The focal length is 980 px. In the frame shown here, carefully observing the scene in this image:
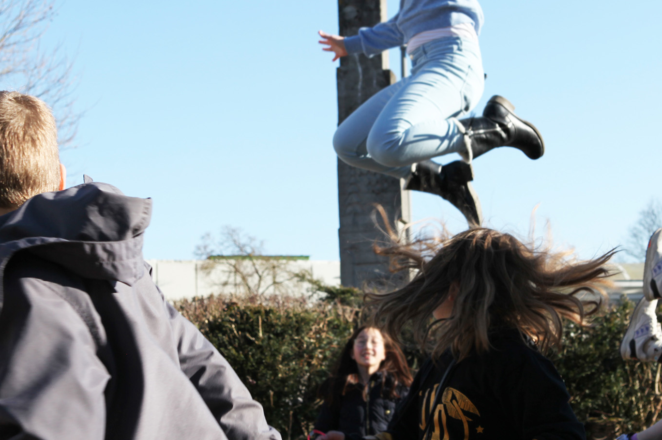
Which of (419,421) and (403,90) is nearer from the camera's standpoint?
(419,421)

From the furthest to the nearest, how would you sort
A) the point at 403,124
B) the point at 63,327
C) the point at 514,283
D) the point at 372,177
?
the point at 372,177 → the point at 403,124 → the point at 514,283 → the point at 63,327

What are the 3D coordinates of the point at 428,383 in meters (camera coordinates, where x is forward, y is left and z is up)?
(2.63, -0.26, -0.44)

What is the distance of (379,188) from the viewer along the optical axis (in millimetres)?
9309

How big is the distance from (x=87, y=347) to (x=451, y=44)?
9.68 ft

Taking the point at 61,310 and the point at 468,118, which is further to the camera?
the point at 468,118

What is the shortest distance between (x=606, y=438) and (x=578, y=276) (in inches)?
187

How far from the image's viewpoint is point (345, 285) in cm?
966

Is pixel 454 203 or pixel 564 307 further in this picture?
pixel 454 203

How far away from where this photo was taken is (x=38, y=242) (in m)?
1.51

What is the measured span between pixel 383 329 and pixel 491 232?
1.30ft

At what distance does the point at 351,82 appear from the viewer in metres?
9.38

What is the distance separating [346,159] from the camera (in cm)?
430

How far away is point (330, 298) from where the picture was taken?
8556 millimetres

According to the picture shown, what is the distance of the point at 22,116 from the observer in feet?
5.78

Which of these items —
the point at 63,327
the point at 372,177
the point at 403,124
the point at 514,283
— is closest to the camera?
the point at 63,327

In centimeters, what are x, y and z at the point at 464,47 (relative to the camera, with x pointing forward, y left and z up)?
(420, -57, 74)

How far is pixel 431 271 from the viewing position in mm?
2617

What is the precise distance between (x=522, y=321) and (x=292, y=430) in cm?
442

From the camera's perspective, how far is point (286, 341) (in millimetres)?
6823

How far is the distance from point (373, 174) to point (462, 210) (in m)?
4.93

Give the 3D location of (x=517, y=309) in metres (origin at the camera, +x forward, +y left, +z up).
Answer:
(2.55, -0.48, -0.23)

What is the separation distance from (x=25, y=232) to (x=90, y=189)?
0.41 ft
